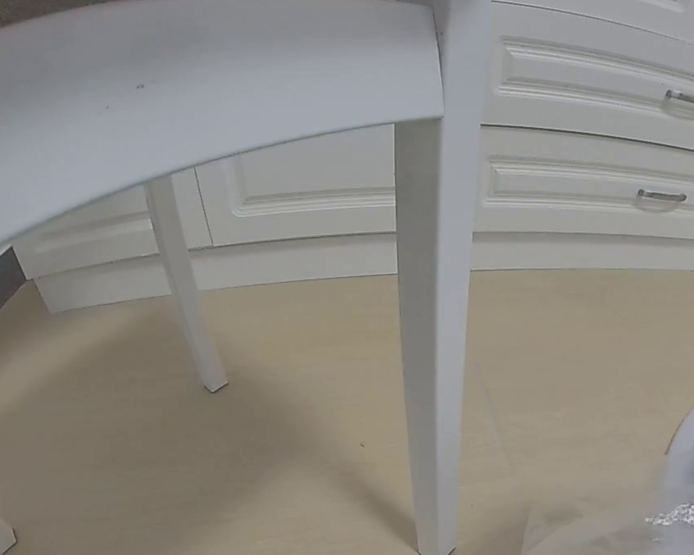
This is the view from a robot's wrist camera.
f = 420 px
front-most of the spot at pixel (x=260, y=210), the spot at pixel (x=379, y=512)	The spot at pixel (x=379, y=512)
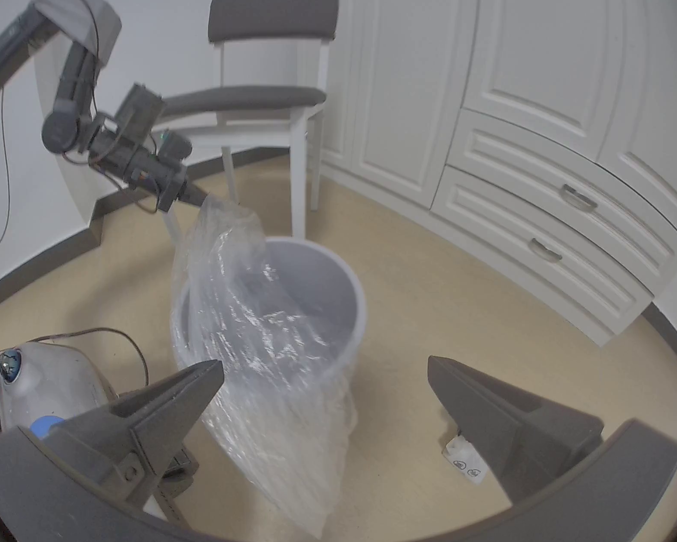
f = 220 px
front-most of the spot at pixel (x=217, y=172), the spot at pixel (x=262, y=109)	The spot at pixel (x=262, y=109)
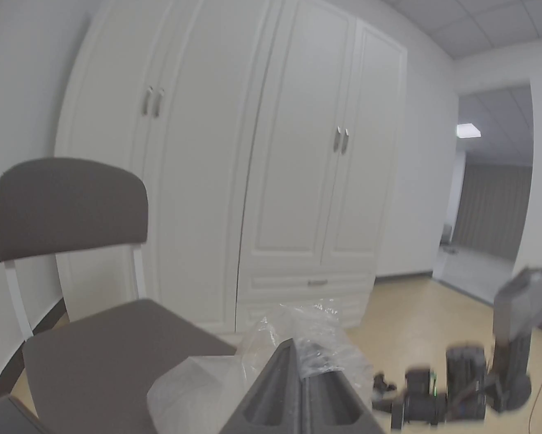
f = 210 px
front-most of the spot at pixel (x=142, y=386), the spot at pixel (x=191, y=208)	The spot at pixel (x=142, y=386)
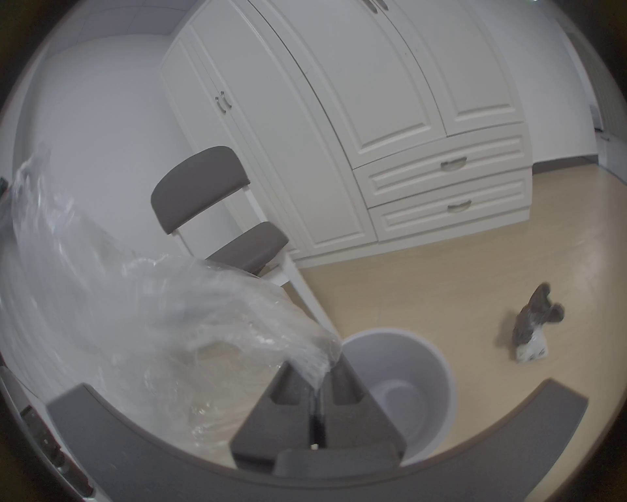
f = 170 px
front-most of the spot at pixel (x=402, y=314), the spot at pixel (x=345, y=297)	The spot at pixel (x=402, y=314)
